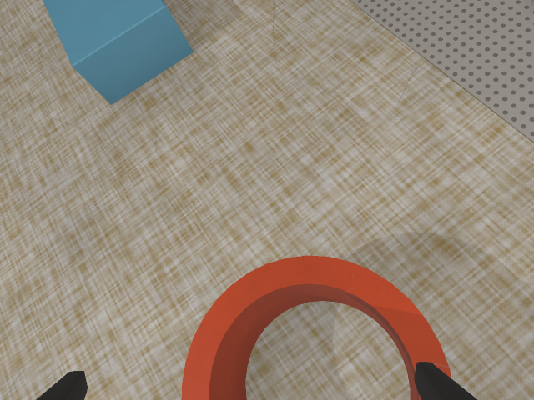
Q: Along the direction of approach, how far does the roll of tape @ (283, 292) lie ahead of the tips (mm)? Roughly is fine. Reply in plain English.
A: Still 61 millimetres.
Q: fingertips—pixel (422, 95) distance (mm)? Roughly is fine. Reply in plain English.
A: About 186 millimetres.
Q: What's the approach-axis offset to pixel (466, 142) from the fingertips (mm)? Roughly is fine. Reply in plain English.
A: 124 millimetres.
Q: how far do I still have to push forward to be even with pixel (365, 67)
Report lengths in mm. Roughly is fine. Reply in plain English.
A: Close to 174 millimetres.
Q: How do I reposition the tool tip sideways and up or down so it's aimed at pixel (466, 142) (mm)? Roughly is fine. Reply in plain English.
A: Move 113 millimetres right and 30 millimetres up to align with pixel (466, 142).
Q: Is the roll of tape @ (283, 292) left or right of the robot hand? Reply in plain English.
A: The roll of tape @ (283, 292)? right.
